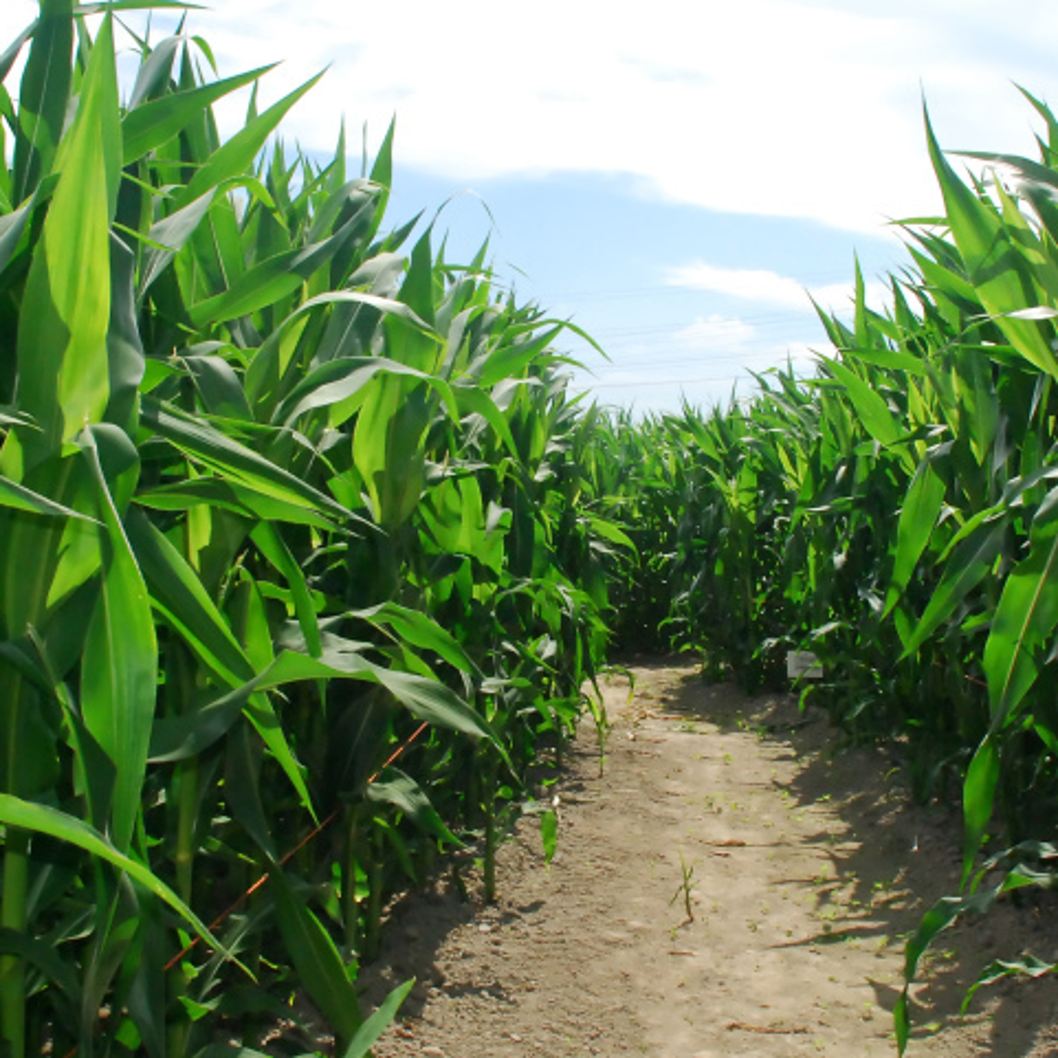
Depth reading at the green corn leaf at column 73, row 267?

The estimated depth of the green corn leaf at column 73, row 267 from the camera is 1.63 metres.

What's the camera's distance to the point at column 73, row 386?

Seen from the camera, the point at column 73, row 386 lies at a depth of 1.65 metres.

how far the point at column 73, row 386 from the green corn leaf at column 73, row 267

Straight-line distance, the point at column 73, row 386 to the green corn leaf at column 73, row 267: 0.14 metres.

